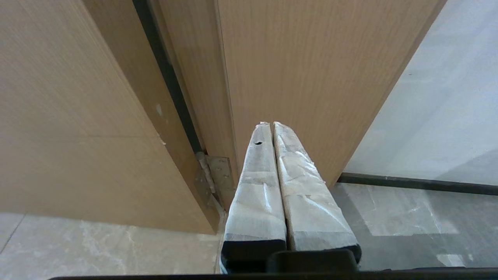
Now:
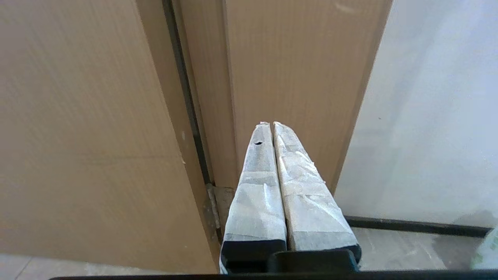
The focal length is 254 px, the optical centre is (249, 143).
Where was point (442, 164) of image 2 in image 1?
[469, 126]
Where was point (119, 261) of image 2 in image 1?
[113, 220]
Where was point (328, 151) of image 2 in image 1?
[347, 126]
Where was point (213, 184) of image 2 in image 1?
[205, 153]
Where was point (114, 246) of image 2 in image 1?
[104, 210]
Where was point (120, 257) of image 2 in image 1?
[113, 218]
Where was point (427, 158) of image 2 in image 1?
[454, 119]
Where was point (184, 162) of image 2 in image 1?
[165, 143]
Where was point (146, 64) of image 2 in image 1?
[81, 16]
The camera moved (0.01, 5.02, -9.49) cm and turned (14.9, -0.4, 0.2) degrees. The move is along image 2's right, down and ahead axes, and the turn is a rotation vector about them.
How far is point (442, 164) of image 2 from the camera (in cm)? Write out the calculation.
In image 1: (469, 126)
Lens distortion: small
With the camera's turn undone = (469, 126) rotated by (-14.9, 0.4, -0.2) degrees = (476, 192)
Shift in x = 476 − 442 = 34 px
Pixels from centre = 476 − 249 = 227 px
Depth = (focal length × move right − pixels from centre × move ahead) / shift = (254 × 0.01 − 227 × (-9.49)) / 34 = (2.54 − (-2154.23)) / 34 = 2156.77 / 34 = 63.4 cm
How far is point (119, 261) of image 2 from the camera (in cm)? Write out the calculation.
In image 1: (113, 220)
Lens distortion: small
With the camera's turn undone = (113, 220) rotated by (-14.9, 0.4, -0.2) degrees = (99, 300)
Shift in y = 300 − 261 = 39 px
Pixels from centre = 300 − 143 = 157 px
Depth = (focal length × move down − pixels from centre × move ahead) / shift = (254 × 5.02 − 157 × (-9.49)) / 39 = (1275.08 − (-1489.93)) / 39 = 2765.01 / 39 = 70.9 cm
